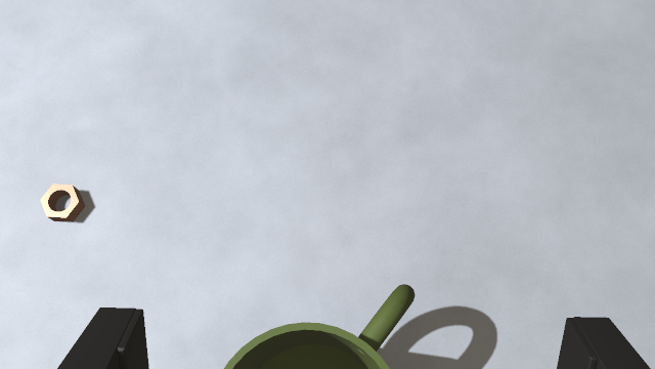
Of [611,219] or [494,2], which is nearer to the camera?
[611,219]

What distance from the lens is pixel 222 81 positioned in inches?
15.74

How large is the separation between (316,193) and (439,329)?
0.102 m

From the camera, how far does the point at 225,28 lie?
411mm

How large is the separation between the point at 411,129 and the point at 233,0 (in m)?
0.142

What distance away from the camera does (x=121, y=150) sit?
1.269 ft

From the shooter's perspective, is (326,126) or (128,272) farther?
(326,126)

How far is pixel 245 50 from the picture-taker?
406 millimetres

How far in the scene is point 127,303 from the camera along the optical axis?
36.0cm

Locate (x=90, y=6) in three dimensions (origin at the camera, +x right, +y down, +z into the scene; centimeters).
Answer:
(-15.1, -11.4, 41.7)

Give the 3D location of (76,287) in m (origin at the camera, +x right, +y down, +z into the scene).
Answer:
(-0.140, 0.057, 0.363)

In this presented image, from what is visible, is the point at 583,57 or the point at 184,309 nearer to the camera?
the point at 184,309

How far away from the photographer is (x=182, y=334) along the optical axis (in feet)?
1.163

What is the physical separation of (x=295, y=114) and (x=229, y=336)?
0.443ft

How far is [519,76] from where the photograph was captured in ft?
1.310

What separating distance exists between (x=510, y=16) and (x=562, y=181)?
11.1 centimetres

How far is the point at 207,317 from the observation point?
0.357 m
